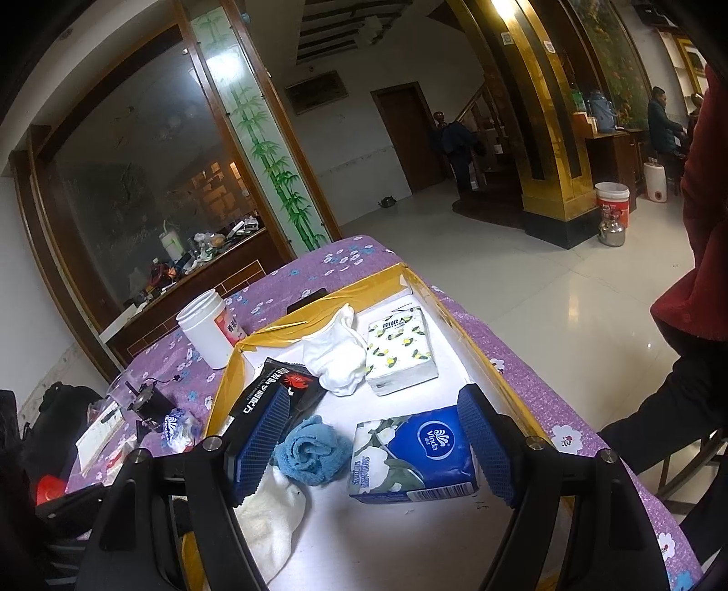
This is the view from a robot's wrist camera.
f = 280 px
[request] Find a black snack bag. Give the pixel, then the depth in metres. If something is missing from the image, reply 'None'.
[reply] (273, 390), 0.108 m
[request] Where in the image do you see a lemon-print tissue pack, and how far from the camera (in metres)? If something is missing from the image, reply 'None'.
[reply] (400, 348), 0.223 m
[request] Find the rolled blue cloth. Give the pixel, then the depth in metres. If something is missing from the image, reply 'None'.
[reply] (311, 450), 0.165 m
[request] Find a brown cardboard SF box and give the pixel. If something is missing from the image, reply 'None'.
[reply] None
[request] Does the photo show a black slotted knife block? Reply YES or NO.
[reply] NO.
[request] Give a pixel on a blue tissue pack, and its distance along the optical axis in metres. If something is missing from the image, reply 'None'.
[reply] (414, 455), 0.141 m
